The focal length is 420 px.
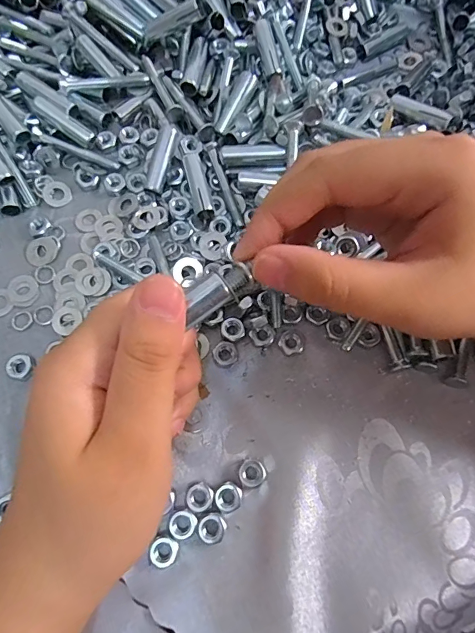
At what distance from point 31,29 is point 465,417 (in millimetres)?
361

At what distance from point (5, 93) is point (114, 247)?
0.130 meters

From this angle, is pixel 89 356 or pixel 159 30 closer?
pixel 89 356

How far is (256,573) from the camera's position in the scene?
19.3 cm

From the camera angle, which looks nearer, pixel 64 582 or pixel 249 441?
pixel 64 582

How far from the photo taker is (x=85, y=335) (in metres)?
0.136

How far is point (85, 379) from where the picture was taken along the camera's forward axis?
0.430 feet

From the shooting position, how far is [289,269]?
0.460ft

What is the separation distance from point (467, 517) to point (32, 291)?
0.257 m

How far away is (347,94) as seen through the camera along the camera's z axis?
27.7cm

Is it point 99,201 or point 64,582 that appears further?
point 99,201

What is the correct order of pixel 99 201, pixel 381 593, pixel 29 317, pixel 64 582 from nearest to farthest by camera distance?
pixel 64 582
pixel 381 593
pixel 29 317
pixel 99 201

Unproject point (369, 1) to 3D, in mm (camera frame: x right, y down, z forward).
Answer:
(94, -223, 296)

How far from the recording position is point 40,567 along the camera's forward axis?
12.5 centimetres

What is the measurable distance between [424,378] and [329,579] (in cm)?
11.1

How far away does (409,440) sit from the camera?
212mm

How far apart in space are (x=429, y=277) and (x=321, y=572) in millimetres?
145

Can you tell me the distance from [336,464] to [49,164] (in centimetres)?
24.5

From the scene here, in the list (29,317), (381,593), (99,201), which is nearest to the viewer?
(381,593)

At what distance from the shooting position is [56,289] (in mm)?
238

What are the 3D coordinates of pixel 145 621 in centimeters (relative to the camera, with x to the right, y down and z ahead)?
(-4.1, 13.6, 18.6)

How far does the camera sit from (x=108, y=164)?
0.261 meters

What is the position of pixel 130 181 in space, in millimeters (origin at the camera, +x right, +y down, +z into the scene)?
(-66, -83, 257)
